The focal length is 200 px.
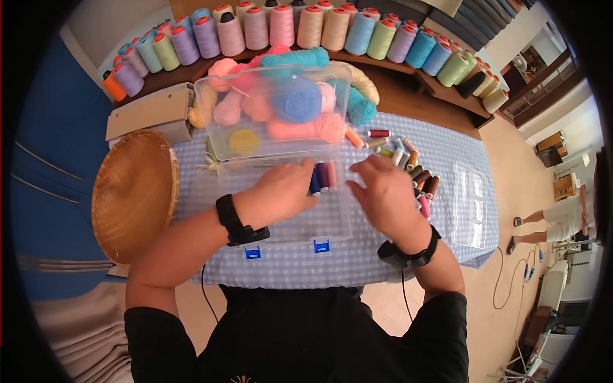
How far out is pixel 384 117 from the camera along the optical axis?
0.433m

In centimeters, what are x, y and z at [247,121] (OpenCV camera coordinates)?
(-14.2, -17.0, 40.4)

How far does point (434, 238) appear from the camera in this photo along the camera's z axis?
0.257m

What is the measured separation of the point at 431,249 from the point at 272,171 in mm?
279

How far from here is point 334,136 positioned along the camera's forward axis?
36.8 centimetres

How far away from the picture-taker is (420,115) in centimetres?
45.2

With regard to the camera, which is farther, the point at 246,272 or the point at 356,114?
the point at 356,114

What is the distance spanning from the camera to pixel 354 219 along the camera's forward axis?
0.379 meters

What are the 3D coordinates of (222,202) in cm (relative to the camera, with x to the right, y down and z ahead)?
(-11.8, 0.7, 24.4)

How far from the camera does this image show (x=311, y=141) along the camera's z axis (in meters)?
0.405

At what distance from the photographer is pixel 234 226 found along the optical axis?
228 millimetres

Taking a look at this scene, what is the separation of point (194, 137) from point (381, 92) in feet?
1.608

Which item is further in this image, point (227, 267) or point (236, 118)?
point (236, 118)

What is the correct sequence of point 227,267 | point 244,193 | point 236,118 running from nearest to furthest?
point 244,193 < point 227,267 < point 236,118

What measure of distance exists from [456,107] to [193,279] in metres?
0.873

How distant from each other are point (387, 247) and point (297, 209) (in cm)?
16.1

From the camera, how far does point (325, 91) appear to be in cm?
35.6

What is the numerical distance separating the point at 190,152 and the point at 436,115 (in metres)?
0.662

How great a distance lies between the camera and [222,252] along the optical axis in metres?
0.336

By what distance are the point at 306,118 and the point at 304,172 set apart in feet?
0.309

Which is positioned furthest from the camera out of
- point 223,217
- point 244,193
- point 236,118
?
point 236,118

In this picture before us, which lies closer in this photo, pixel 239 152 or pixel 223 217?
pixel 223 217

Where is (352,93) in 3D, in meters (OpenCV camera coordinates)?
(0.093, -0.227, 0.384)
